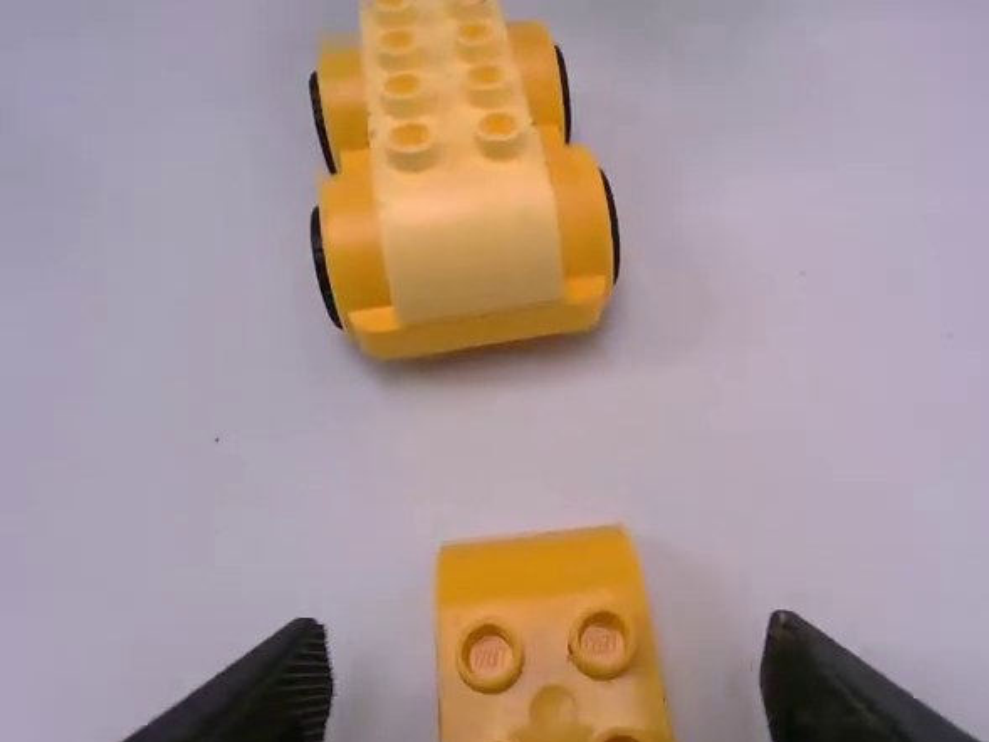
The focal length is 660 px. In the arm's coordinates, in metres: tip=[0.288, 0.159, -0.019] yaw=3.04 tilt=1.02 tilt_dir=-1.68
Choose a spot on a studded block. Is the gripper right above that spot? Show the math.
Studded block: at (554, 663)
Where the gripper would land: (544, 652)
Error right in the image ≈ 0.001 m
Error up in the image ≈ -0.002 m
Image right, in the arm's axes = (cos(yaw), sin(yaw)) = (cos(3.04), sin(3.04)) = (-0.995, 0.101)
Image up, in the arm's axes = (-sin(yaw), cos(yaw)) = (-0.101, -0.995)
Move = error right × image right + error up × image up = 0.001 × (-0.995, 0.101) + (-0.002) × (-0.101, -0.995) = (-0.001, 0.002) m
New position = tip + move = (0.288, 0.159) + (-0.001, 0.002) = (0.287, 0.161) m
Distance to move = √((-0.001)² + 0.002²) = 0.002 m
Lined up (within 0.02 m)? 0.002 < 0.02, so yes
